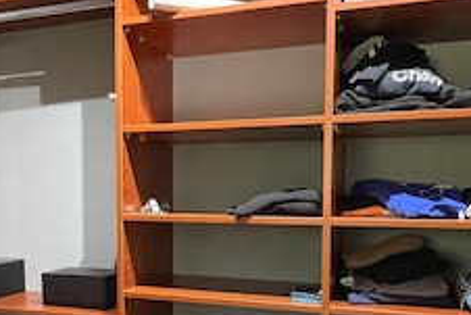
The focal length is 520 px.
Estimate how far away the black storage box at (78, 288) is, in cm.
189.4
